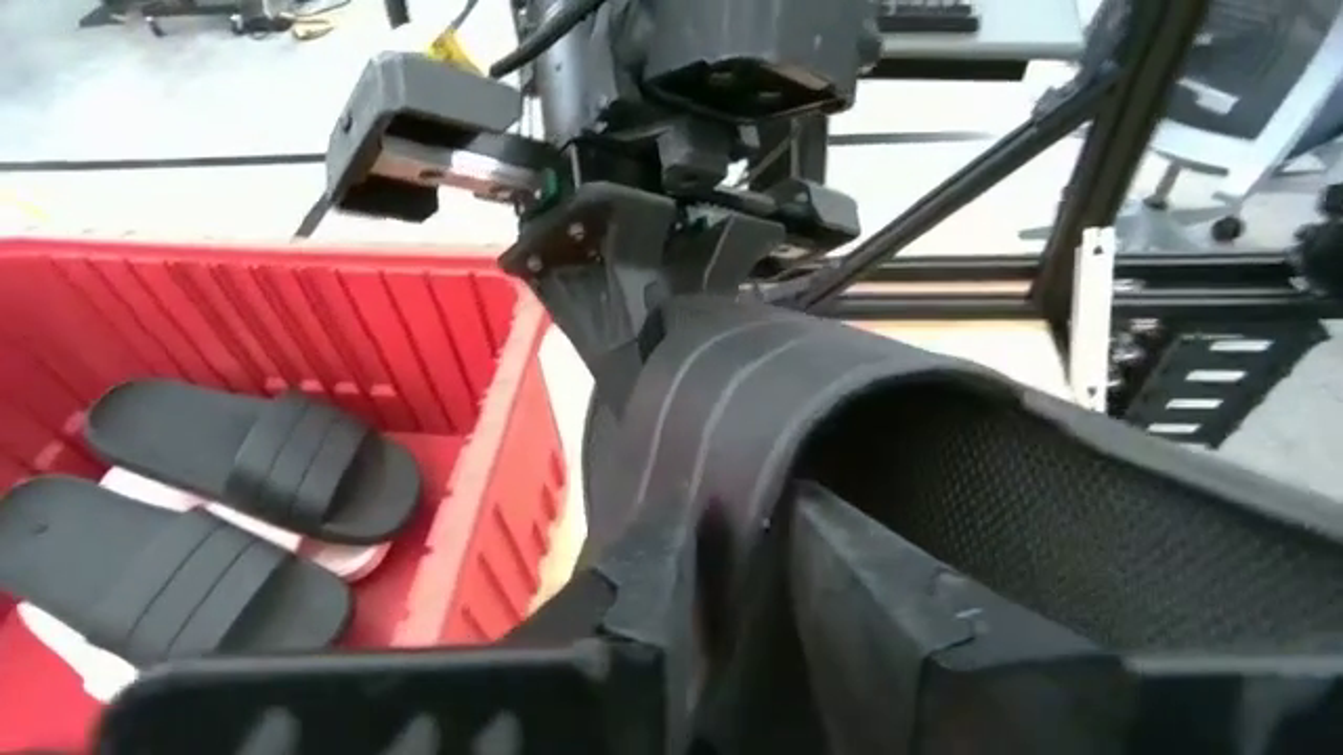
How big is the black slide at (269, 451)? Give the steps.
Real size ≈ 23.9 cm
Edges: (110, 392), (415, 506)
Apparent size = √((415 − 110)² + (506 − 392)²) = 326 px
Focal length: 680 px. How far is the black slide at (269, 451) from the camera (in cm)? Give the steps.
Distance = focal length × real size ÷ apparent size = 680 × 23.9 ÷ 326 = 49.9 cm
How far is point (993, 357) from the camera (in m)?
0.63
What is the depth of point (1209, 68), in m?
1.35
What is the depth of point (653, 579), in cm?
7.1
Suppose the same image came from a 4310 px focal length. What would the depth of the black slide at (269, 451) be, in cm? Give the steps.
Distance = focal length × real size ÷ apparent size = 4310 × 23.9 ÷ 326 = 316.0 cm
